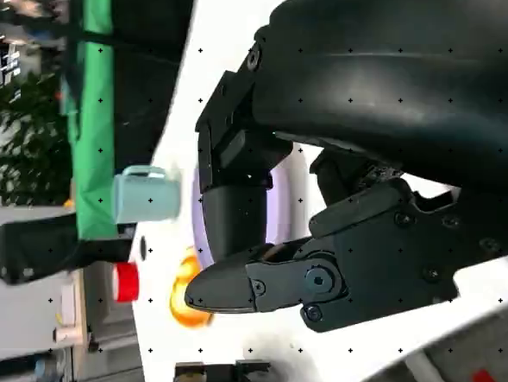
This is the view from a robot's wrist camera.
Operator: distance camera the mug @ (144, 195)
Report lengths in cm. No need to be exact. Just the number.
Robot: 52
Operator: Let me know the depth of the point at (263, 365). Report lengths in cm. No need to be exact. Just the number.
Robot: 32
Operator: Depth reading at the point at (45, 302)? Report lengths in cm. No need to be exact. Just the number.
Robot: 190
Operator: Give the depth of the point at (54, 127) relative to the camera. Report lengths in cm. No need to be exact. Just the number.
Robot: 371
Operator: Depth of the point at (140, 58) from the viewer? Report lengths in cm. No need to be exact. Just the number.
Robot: 82
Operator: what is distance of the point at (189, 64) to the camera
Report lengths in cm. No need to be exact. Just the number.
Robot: 52
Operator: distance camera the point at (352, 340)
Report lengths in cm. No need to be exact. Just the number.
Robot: 24
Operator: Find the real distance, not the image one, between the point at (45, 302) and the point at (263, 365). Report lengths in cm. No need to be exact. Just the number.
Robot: 204
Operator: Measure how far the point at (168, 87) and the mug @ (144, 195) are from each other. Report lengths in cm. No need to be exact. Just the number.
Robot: 47
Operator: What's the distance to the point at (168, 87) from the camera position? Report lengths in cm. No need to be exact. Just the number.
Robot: 90
